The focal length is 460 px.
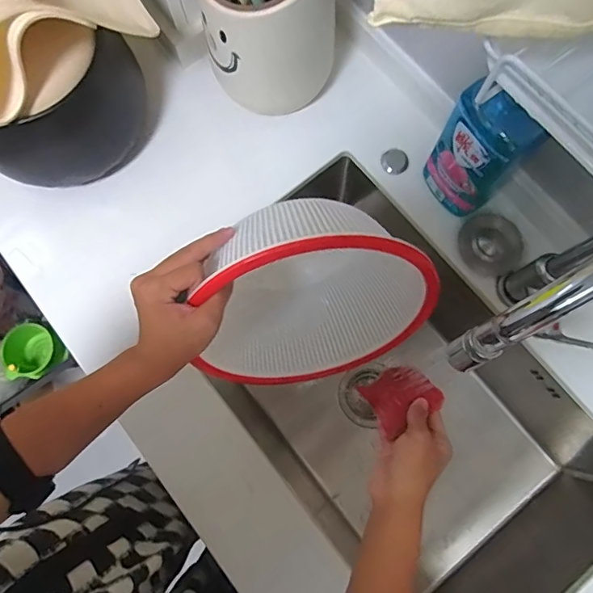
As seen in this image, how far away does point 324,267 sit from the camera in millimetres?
559

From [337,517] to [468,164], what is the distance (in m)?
0.56

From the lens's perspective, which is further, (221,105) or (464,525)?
(464,525)

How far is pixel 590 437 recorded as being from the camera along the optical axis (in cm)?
75.4

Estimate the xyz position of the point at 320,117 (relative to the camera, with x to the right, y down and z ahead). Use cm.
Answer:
(3.6, -27.2, 70.3)

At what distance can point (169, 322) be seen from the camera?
15.27 inches

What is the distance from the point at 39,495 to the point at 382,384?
13.78 inches

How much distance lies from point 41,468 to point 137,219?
0.43 m

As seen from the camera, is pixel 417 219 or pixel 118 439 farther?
pixel 118 439

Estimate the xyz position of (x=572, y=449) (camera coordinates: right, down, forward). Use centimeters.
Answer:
(45.4, 25.2, 76.2)

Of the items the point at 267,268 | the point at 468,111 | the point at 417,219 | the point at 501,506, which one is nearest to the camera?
the point at 468,111

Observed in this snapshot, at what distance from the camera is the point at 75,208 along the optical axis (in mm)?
672

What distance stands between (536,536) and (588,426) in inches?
7.79

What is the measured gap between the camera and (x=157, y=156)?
0.68 m

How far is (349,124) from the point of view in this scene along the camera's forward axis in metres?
0.70

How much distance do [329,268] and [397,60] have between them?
32.8 centimetres

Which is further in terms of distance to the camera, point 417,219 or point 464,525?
point 464,525

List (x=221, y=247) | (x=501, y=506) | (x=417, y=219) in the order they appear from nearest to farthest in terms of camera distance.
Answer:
(x=221, y=247) → (x=417, y=219) → (x=501, y=506)

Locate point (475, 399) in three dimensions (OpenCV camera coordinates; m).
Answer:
(0.318, 0.183, 0.822)

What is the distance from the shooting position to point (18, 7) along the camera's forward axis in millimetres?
437

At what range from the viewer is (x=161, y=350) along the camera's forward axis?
1.281 feet

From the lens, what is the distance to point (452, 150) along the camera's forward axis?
21.19 inches

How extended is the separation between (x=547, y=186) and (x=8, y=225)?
2.355ft
